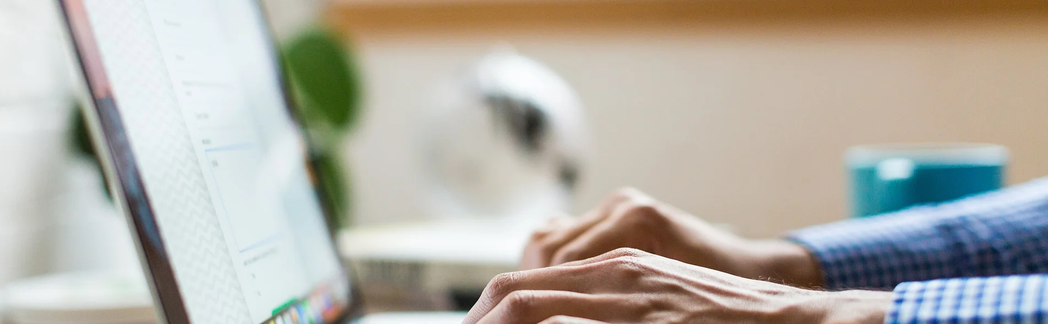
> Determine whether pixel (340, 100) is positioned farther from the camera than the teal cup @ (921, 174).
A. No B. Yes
B
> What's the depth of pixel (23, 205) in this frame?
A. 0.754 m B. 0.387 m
A
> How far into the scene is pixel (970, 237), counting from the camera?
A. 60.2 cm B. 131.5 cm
A
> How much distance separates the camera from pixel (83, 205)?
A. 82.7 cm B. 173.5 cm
A
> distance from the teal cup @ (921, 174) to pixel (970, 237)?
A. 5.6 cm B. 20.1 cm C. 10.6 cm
A
